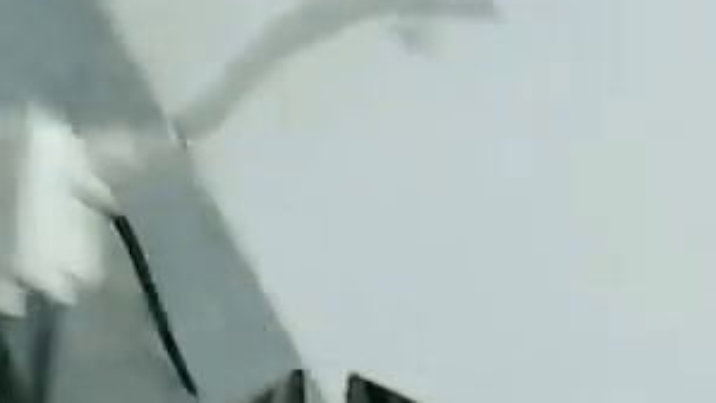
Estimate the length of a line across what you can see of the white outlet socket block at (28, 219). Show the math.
True size ~ 5.4 cm
Edge pixels: (28, 106), (28, 289)
Apparent size = 289 - 106 = 183 px
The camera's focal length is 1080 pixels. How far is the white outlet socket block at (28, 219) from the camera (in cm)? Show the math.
Distance = focal length * true size / apparent size = 1080 * 5.4 / 183 = 31.9 cm
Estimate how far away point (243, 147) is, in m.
0.563
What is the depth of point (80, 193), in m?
0.344
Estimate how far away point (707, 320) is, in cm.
62.9
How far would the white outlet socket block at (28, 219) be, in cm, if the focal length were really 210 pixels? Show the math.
Distance = focal length * true size / apparent size = 210 * 5.4 / 183 = 6.2 cm
